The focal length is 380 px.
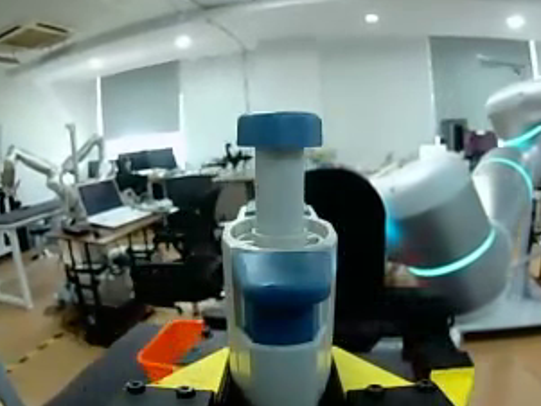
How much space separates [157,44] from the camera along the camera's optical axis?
14.552ft

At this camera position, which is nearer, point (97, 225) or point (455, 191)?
point (455, 191)

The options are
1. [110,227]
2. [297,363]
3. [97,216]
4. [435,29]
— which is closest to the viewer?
[297,363]

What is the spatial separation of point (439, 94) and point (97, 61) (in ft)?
15.922

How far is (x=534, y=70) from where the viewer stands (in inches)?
172.52

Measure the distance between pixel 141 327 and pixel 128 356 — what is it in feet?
0.414

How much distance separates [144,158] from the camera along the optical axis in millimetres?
5795

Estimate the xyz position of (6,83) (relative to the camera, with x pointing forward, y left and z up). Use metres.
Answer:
(4.260, 3.736, 1.701)

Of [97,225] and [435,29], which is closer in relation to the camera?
[97,225]

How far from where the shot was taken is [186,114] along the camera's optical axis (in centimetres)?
568.8

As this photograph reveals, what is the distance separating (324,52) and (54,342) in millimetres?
4703

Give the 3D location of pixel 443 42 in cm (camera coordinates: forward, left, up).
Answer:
(467.3, -243.0, 229.1)

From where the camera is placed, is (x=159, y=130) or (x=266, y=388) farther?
(x=159, y=130)

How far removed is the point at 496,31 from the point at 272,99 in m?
3.327

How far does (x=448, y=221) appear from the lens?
320mm

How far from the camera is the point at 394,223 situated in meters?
0.345

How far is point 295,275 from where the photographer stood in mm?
86

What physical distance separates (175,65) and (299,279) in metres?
6.122

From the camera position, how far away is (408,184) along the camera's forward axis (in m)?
0.335

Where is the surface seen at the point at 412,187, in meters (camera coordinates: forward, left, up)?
(0.332, -0.130, 0.014)

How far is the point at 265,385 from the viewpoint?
3.59 inches

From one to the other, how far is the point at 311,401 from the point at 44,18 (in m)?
4.141

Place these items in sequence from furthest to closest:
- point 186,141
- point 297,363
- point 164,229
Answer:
point 186,141
point 164,229
point 297,363
